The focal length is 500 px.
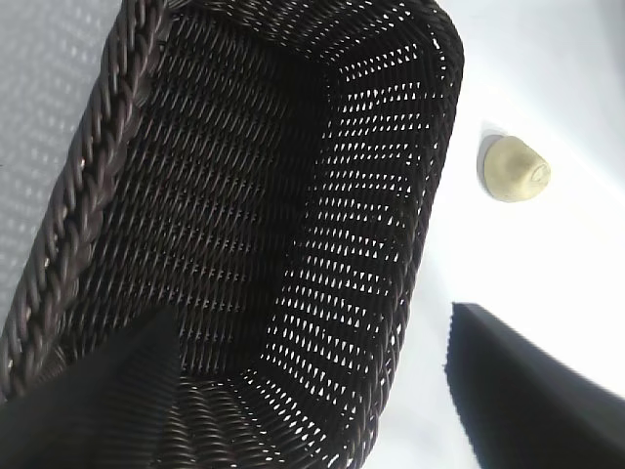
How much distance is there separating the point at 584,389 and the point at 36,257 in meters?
0.178

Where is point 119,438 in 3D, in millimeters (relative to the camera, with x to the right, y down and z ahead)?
(-35, 38, 89)

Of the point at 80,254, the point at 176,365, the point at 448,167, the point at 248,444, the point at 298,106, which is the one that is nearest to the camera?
the point at 176,365

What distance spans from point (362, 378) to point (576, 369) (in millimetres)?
436

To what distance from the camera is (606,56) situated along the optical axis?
2.005 ft

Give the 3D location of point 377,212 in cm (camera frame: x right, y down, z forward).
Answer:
(3.8, -0.6, 32.7)

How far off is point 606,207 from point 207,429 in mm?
560

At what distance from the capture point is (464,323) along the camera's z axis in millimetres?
112

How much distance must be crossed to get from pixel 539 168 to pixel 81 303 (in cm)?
42.3

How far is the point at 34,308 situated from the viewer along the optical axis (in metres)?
0.183

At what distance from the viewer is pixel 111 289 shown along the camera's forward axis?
0.990 feet

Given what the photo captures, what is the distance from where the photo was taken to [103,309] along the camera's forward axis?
299mm

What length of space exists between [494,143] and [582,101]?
0.527ft

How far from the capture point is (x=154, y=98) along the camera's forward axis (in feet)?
1.018

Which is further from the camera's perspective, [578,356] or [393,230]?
[578,356]

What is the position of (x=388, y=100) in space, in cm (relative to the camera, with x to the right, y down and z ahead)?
(4.8, -8.5, 35.3)

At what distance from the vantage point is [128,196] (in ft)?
1.000

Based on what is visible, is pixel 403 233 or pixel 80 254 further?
pixel 403 233

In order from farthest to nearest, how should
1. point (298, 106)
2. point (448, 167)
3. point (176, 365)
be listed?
point (448, 167) → point (298, 106) → point (176, 365)

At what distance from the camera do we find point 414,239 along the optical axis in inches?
12.06

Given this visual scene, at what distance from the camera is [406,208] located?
1.026 ft

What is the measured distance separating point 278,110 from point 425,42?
0.358 ft
